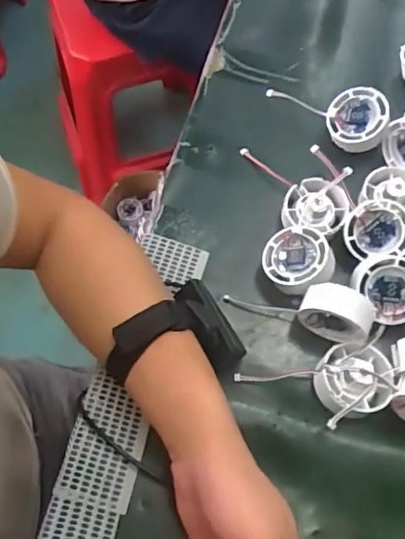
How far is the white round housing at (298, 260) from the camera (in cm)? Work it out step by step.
Endpoints: (261, 260), (335, 260)
Actual size: about 6.1 cm
Apparent size = 335 - 261 = 74 px
Focal length: about 520 px
Distance = focal length * actual size / apparent size = 520 * 6.1 / 74 = 42.9 cm
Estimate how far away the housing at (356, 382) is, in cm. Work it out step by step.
Endpoints: (312, 381), (393, 381)
Actual size: about 6.1 cm
Apparent size = 393 - 312 = 81 px
Distance = focal length * actual size / apparent size = 520 * 6.1 / 81 = 39.2 cm
